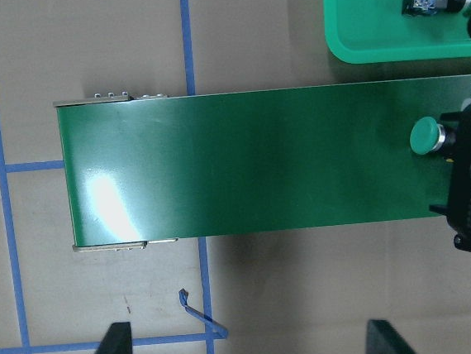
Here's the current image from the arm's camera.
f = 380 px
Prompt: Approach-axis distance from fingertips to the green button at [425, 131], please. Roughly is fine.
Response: ~9 inches.

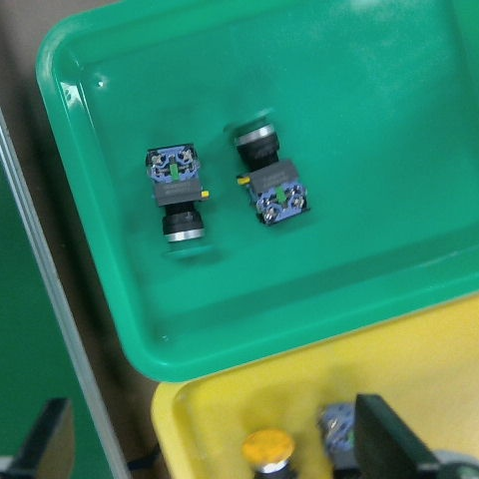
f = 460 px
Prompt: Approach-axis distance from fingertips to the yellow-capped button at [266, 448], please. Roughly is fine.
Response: ~7 inches.

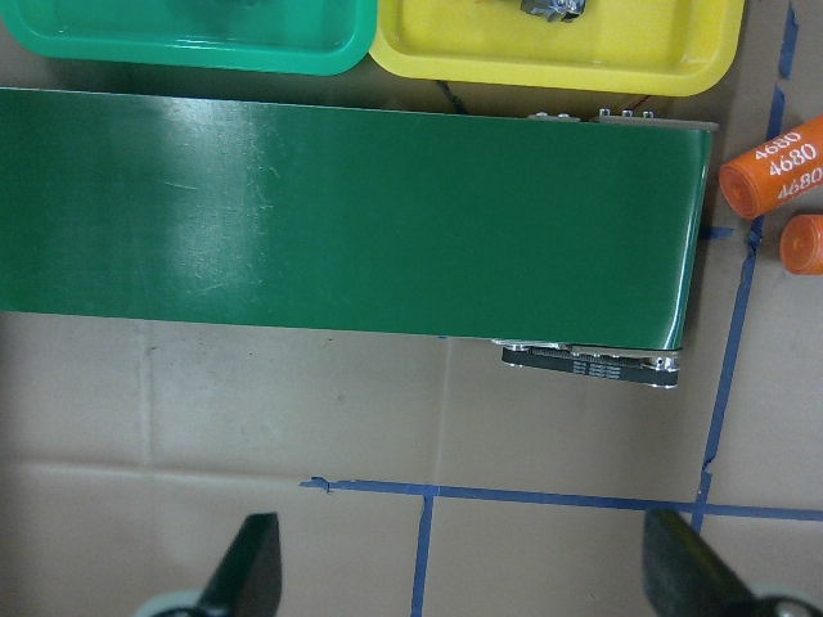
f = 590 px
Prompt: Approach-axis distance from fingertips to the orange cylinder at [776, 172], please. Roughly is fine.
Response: ~11 inches.

